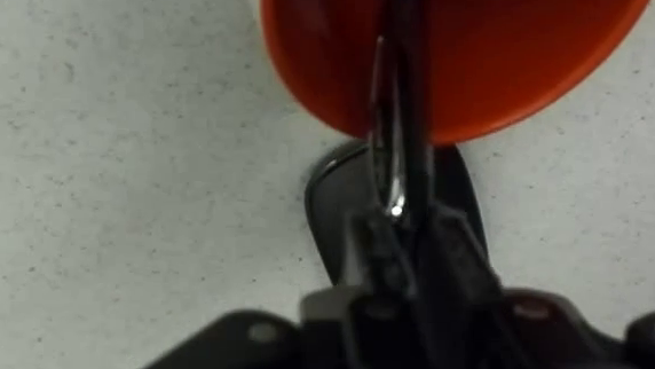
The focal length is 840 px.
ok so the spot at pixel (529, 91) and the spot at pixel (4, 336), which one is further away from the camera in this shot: the spot at pixel (4, 336)
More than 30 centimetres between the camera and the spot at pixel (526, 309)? no
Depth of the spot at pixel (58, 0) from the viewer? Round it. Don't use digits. twenty-four centimetres
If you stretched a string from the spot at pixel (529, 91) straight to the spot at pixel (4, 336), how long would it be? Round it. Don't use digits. twenty-four centimetres
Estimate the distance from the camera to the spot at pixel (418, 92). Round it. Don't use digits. eighteen centimetres
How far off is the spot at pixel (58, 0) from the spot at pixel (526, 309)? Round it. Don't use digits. seventeen centimetres
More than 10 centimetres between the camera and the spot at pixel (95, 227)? yes
